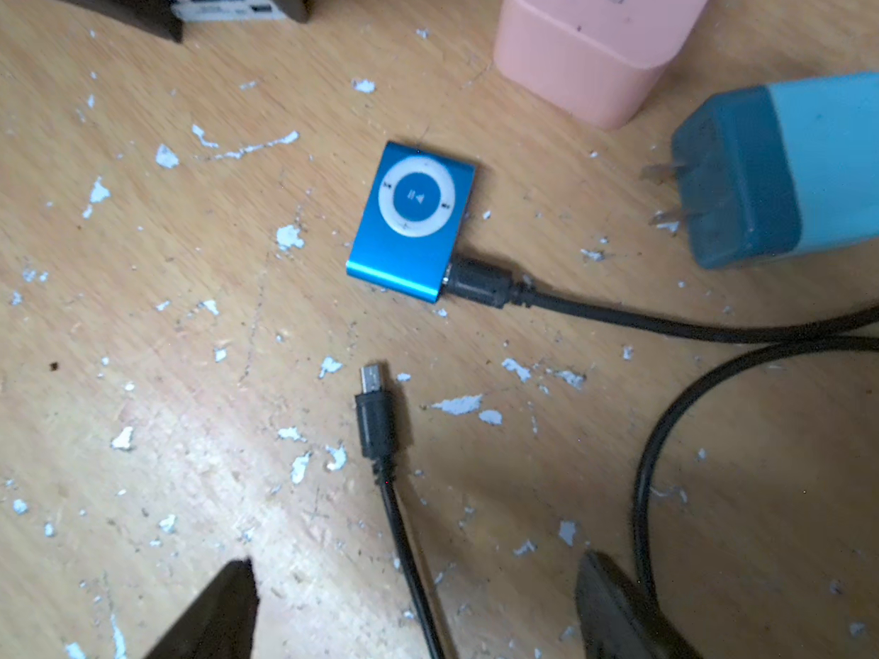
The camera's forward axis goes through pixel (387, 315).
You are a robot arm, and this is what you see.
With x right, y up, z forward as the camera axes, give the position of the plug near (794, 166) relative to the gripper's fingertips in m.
[0.095, 0.084, 0.022]
